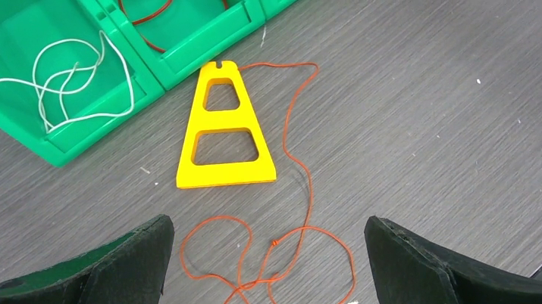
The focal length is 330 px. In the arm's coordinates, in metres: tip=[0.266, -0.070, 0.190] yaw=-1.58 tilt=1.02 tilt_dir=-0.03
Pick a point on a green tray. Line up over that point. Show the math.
Green tray: pixel (7, 28)
Spot straight below the gripper: (269, 226)
Gap right in the picture ≈ -0.270 m
Gap up in the picture ≈ 0.201 m
Picture right, in the arm's axes = (cos(yaw), sin(yaw)) = (cos(-1.58), sin(-1.58)) = (-0.009, -1.000)
Picture up, in the arm's axes = (-sin(yaw), cos(yaw)) = (1.000, -0.009)
Move = gap right · picture right + gap up · picture up = -0.270 · (-0.009, -1.000) + 0.201 · (1.000, -0.009) = (0.203, 0.268) m
Goal = tip + move = (0.266, -0.070) + (0.203, 0.268) = (0.469, 0.198) m
Length of the move = √(0.203² + 0.268²) = 0.336 m
Lined up before the move (within 0.02 m)? 0.336 ≥ 0.02, so no
